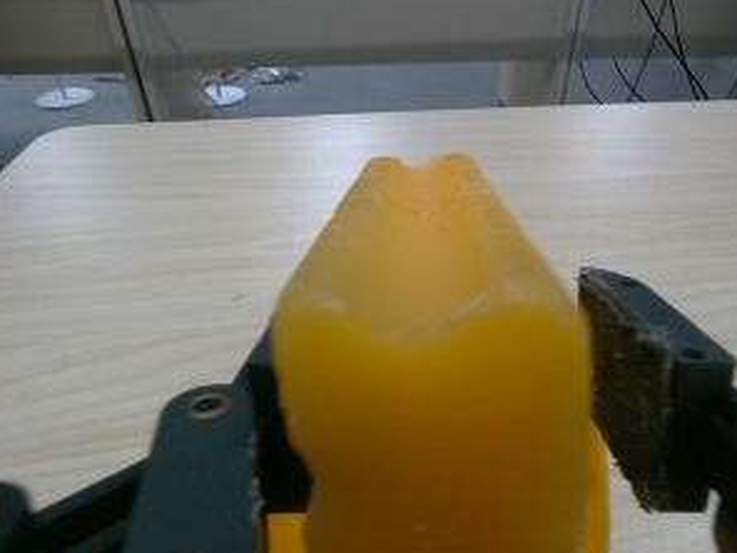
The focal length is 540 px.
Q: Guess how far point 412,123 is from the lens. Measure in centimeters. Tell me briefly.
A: From where the picture was taken, point 412,123 is about 40.0 cm away.
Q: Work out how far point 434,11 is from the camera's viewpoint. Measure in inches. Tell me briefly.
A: The range from the camera to point 434,11 is 51.6 in.
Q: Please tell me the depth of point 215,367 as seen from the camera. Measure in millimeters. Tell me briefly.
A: Looking through the camera, point 215,367 is about 211 mm away.
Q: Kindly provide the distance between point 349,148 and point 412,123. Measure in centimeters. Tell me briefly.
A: The distance of point 349,148 from point 412,123 is about 6.3 cm.
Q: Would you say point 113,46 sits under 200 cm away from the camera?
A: Yep
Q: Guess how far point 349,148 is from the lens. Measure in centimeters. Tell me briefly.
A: In camera coordinates, point 349,148 has a depth of 36.6 cm.
